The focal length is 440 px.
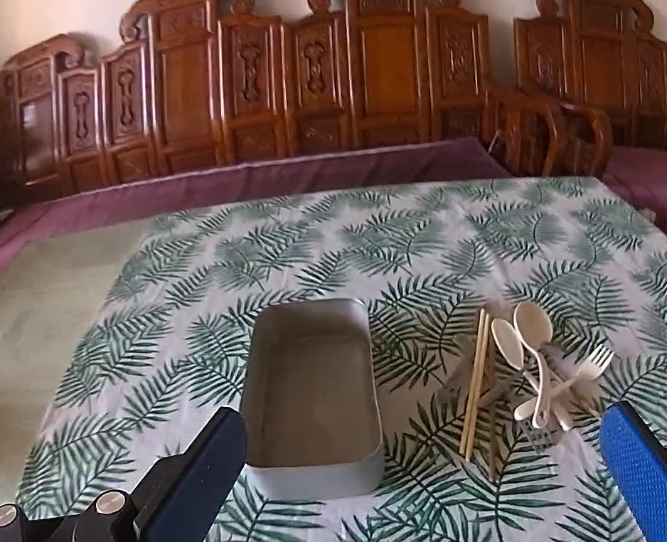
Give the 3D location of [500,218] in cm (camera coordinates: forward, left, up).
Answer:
(70.3, -28.1, 9.1)

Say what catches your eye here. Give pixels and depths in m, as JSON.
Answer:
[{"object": "white cloth", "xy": [424, 257], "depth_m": 0.627}]

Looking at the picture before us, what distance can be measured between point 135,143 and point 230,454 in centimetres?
159.6

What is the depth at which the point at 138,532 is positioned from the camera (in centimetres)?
6.9

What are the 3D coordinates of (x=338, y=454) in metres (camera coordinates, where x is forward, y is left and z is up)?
(0.371, 0.000, -0.165)

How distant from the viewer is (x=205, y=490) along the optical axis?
0.095 meters

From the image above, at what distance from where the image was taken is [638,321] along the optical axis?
0.450 metres

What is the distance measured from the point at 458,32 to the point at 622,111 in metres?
0.700

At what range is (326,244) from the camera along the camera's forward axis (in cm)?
68.7

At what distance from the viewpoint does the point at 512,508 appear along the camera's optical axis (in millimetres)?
296

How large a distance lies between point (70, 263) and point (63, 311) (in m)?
0.173

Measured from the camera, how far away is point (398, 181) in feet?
3.760

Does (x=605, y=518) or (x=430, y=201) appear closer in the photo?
(x=605, y=518)

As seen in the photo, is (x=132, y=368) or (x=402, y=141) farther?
(x=402, y=141)

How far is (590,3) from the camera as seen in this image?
3.875ft

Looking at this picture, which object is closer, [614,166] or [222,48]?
[614,166]

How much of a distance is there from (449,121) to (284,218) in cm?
87.5

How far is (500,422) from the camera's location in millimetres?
372
